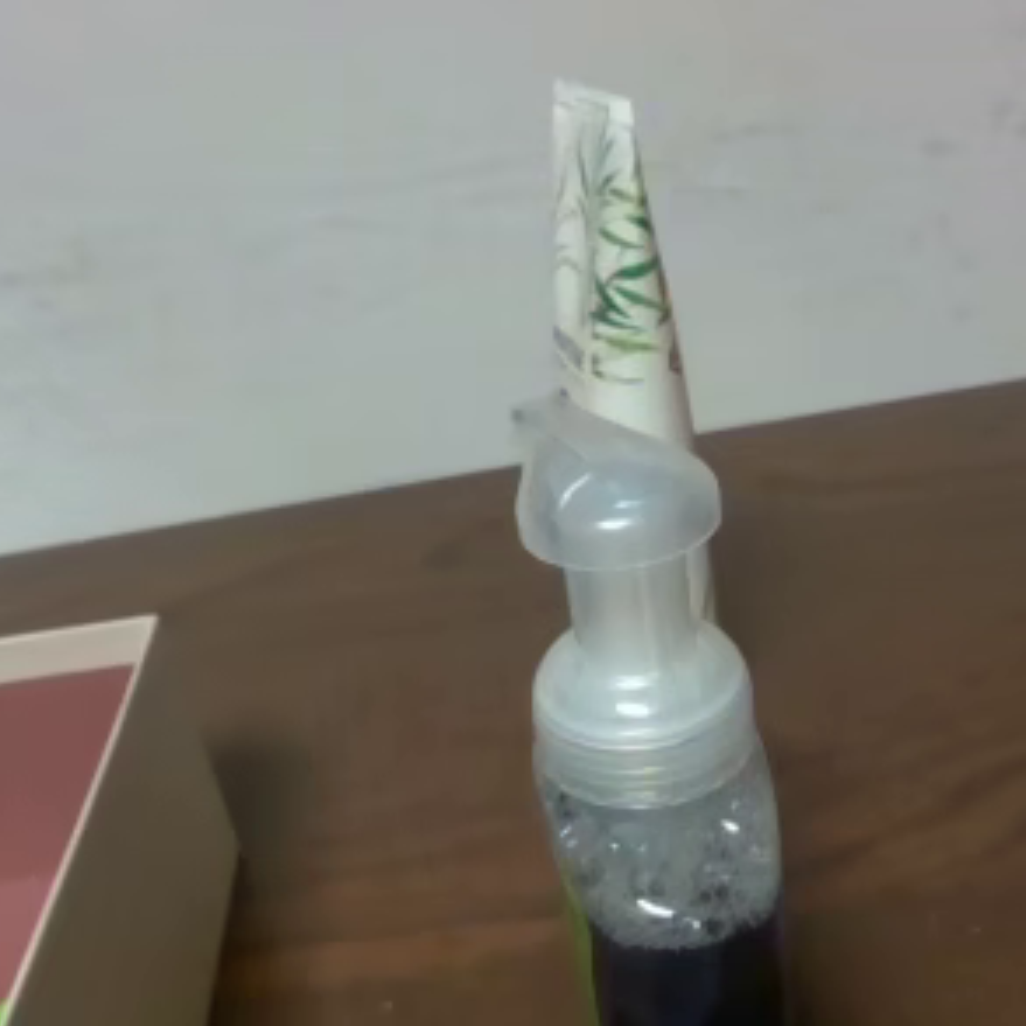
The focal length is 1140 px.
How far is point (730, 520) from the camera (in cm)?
53.5
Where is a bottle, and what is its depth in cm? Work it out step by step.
Pixel: (653, 775)
Endpoints: (552, 827), (773, 786)
Apparent span = √((773 − 552)² + (827 − 786)²) = 225 px
Actual span ≈ 4.1 cm
Distance from the camera = focal length × actual span ÷ apparent span = 1140 × 4.1 ÷ 225 = 20.8 cm
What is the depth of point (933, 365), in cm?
60.6
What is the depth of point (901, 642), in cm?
43.2
